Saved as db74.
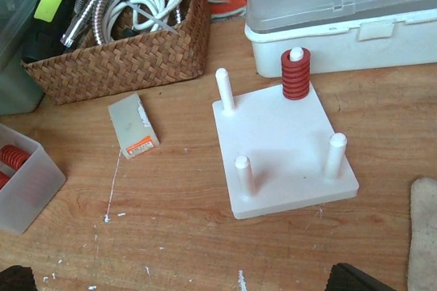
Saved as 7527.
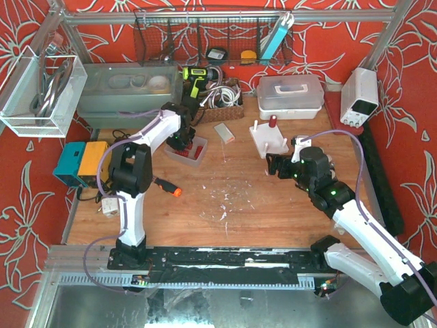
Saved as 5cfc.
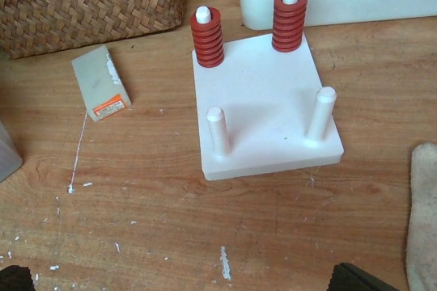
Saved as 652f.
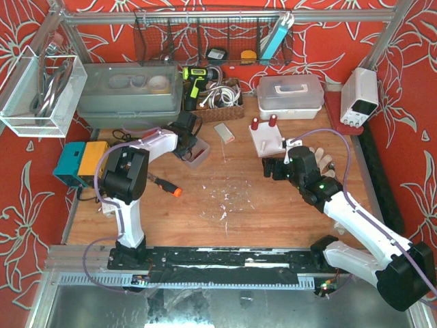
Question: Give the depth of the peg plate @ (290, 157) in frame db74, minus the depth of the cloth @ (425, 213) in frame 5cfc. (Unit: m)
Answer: 0.094

